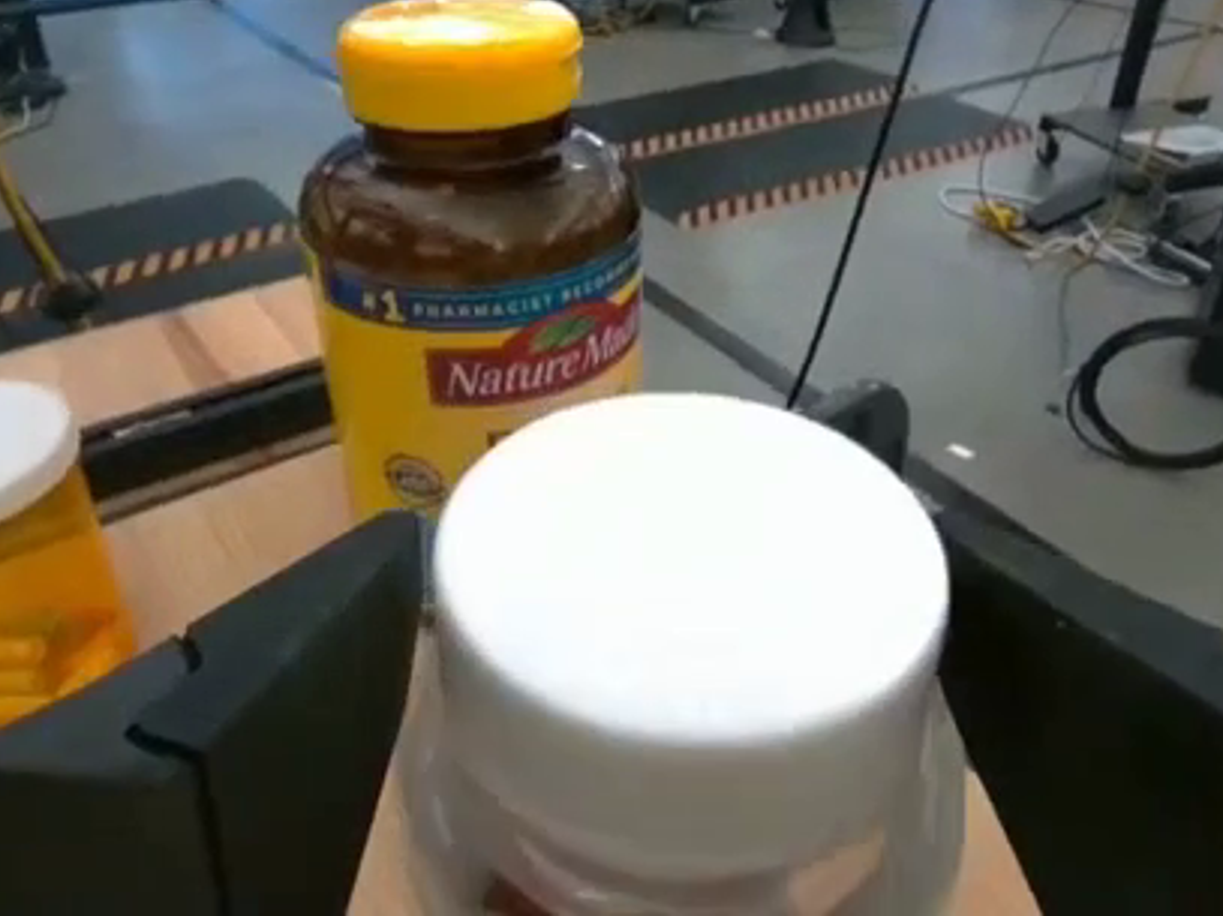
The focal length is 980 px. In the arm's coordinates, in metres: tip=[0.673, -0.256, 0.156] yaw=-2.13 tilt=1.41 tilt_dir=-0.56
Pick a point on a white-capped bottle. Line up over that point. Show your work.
White-capped bottle: at (683, 623)
Going straight down, the gripper lands at: (681, 545)
Offset right in the image ~ -0.002 m
Offset up in the image ~ -0.023 m
Image right, in the arm's axes = (cos(yaw), sin(yaw)) = (cos(-2.13), sin(-2.13)) = (-0.531, -0.848)
Image up, in the arm's axes = (-sin(yaw), cos(yaw)) = (0.848, -0.531)
Move = offset right * image right + offset up * image up = -0.002 * (-0.531, -0.848) + (-0.023) * (0.848, -0.531) = (-0.018, 0.014) m
New position = tip + move = (0.673, -0.256) + (-0.018, 0.014) = (0.655, -0.242) m
Length of the move = sqrt((-0.018)**2 + 0.014**2) = 0.023 m
Already lined up (within 0.02 m)? 0.023 >= 0.02, so no
